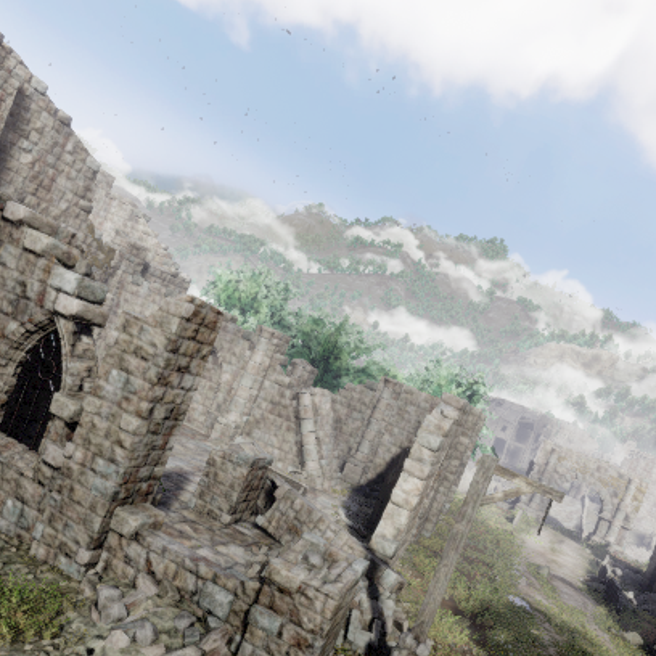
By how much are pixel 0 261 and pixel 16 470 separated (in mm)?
4547

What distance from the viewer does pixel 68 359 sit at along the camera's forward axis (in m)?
10.9

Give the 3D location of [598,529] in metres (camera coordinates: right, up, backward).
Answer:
(19.82, -14.79, -34.65)

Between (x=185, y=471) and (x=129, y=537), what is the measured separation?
8.57 m

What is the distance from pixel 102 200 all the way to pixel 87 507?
31.8m

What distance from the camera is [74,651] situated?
24.1 feet

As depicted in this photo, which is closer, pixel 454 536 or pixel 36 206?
pixel 454 536

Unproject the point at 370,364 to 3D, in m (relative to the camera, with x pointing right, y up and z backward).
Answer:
(2.92, -2.60, -34.06)

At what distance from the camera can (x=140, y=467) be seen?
10.0m

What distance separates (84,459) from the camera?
9908 millimetres

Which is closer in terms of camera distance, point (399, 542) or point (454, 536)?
point (454, 536)

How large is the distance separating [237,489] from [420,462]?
5392 mm

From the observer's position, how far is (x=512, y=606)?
15112 mm

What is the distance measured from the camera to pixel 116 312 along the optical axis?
94.4 feet

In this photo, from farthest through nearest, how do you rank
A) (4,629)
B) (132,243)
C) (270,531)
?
(132,243), (270,531), (4,629)

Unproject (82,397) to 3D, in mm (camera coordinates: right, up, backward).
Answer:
(-5148, -1564, -11167)

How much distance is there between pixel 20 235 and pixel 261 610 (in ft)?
30.8

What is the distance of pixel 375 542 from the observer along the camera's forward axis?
46.3ft

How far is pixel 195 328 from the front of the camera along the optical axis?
10314 millimetres

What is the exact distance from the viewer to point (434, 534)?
2155cm

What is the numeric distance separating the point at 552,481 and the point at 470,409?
70.3ft

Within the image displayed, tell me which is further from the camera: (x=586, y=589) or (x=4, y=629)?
(x=586, y=589)

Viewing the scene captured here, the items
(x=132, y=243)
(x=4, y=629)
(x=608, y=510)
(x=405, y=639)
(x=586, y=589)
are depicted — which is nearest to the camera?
(x=4, y=629)
